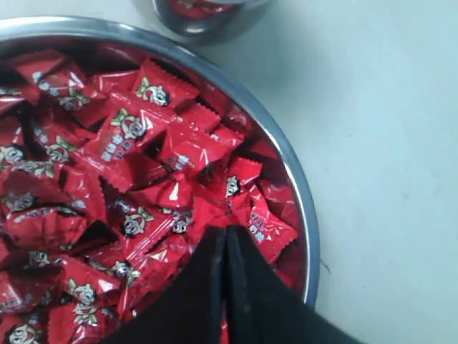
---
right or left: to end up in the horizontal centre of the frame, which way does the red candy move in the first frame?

right

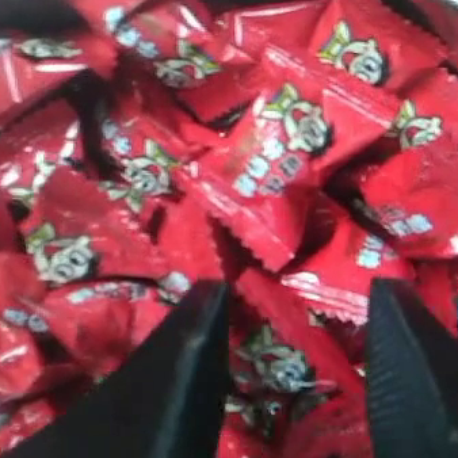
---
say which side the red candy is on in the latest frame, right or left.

right

